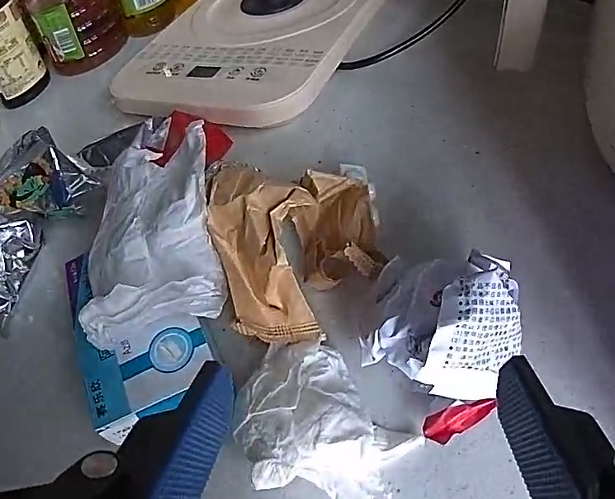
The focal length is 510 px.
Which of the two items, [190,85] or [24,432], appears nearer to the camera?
[24,432]

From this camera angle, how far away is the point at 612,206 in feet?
0.793

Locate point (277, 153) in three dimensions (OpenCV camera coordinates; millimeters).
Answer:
(-19, -60, 314)

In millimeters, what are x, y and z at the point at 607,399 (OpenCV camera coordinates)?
(127, 66, 184)

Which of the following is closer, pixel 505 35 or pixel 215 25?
pixel 505 35

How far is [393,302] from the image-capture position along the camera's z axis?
183 mm

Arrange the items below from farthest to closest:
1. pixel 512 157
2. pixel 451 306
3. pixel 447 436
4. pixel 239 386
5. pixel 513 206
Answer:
1. pixel 512 157
2. pixel 513 206
3. pixel 239 386
4. pixel 447 436
5. pixel 451 306

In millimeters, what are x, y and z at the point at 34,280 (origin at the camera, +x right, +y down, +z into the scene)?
(-175, 20, 290)

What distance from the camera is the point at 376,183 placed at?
284 millimetres

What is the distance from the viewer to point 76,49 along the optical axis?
0.420 metres

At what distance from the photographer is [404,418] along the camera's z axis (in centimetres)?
20.2

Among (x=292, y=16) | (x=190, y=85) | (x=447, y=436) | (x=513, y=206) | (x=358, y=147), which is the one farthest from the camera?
(x=292, y=16)

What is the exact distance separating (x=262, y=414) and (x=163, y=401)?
0.045 meters

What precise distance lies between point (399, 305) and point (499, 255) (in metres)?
0.088

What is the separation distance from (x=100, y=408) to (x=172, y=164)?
0.121 metres

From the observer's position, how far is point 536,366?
0.662 ft

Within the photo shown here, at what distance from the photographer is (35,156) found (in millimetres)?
259

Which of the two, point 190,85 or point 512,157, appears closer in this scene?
point 512,157

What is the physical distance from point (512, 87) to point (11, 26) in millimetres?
437

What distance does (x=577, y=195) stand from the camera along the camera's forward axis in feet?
0.826

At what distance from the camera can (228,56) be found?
1.144 ft

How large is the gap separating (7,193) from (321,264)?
0.199 metres

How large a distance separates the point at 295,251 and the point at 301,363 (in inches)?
2.32
